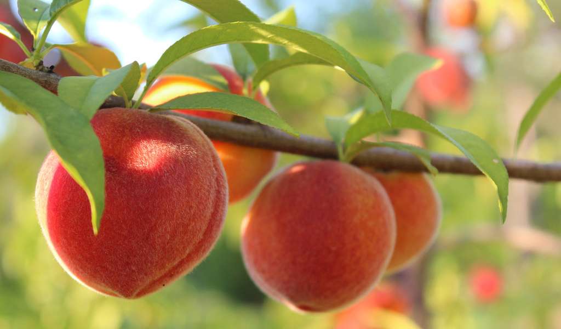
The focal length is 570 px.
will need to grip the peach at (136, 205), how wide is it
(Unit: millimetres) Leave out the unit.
76
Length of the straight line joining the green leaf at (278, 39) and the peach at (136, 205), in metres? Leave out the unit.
0.084
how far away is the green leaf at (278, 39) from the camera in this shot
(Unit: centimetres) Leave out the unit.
22.3
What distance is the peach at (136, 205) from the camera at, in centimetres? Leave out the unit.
21.9
